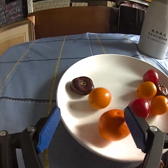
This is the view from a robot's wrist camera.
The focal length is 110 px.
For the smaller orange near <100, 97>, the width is 36 mm.
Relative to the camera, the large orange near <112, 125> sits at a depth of 115 mm.
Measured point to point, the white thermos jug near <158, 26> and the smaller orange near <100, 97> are 357 mm apart.
